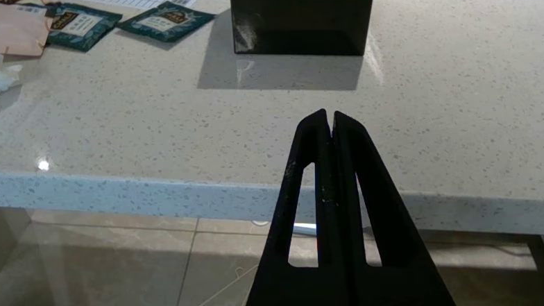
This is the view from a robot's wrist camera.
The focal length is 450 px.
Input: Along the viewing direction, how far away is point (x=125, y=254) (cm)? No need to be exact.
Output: About 130 cm from the camera.
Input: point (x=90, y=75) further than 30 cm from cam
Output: yes
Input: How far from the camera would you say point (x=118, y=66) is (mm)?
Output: About 453 mm.
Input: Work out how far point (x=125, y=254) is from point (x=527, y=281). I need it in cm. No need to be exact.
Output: My estimate is 111 cm.
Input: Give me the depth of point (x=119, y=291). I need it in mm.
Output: Depth: 1218 mm.
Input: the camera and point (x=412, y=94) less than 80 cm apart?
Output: yes
